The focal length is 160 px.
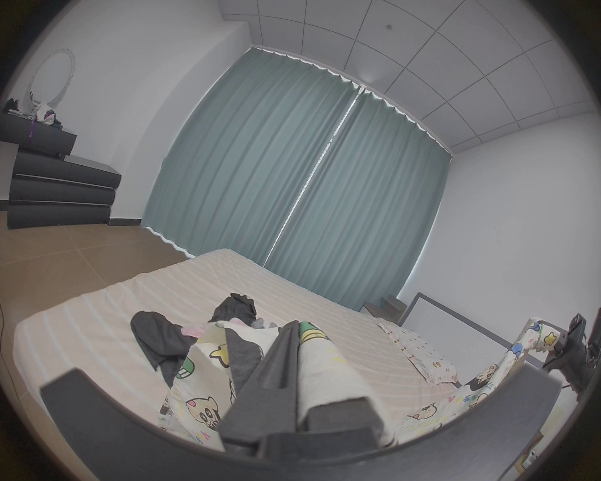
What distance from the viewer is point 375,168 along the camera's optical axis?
5.323 ft

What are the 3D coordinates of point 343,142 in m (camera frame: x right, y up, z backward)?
(0.485, 1.071, -1.577)

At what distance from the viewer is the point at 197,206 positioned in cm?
157.2

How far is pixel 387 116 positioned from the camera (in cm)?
157.3

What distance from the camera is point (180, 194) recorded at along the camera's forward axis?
5.074 ft

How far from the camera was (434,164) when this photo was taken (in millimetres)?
1656

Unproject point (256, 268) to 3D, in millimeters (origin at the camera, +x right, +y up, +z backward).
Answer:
(-349, -230, -1280)

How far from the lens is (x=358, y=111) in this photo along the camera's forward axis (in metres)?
1.547

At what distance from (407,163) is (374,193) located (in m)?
0.652

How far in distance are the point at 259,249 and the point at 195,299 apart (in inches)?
42.73

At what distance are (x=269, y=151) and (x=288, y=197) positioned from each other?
0.536 m

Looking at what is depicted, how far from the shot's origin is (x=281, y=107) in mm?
1504

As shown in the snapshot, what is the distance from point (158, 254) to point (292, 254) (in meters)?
1.395

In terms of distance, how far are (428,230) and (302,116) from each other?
2.052 metres

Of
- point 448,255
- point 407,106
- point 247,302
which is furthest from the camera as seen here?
point 407,106

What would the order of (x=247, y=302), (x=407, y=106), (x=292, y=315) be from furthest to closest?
(x=407, y=106), (x=292, y=315), (x=247, y=302)

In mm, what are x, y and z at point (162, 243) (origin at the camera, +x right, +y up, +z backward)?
(-1586, -35, -1538)

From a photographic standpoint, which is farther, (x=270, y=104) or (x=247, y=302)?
(x=270, y=104)

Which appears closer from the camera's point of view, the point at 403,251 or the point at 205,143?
the point at 205,143

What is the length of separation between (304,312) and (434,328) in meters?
1.240

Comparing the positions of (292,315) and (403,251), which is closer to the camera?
(292,315)

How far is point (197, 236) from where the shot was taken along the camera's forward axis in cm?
160.1

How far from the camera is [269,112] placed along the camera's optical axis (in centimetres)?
150.4
